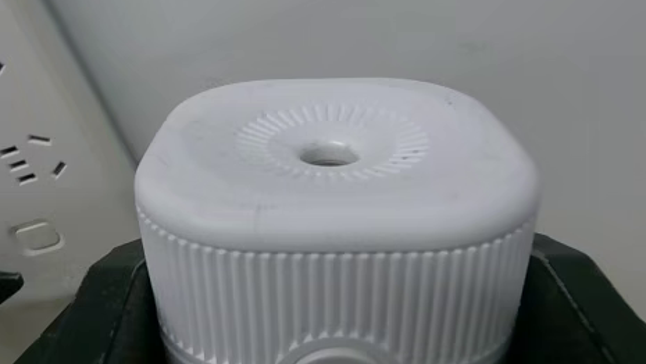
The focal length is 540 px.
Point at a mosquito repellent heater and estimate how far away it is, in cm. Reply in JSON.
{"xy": [335, 257], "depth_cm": 6.2}
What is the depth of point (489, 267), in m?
0.07
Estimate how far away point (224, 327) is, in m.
0.07
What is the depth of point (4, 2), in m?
0.18
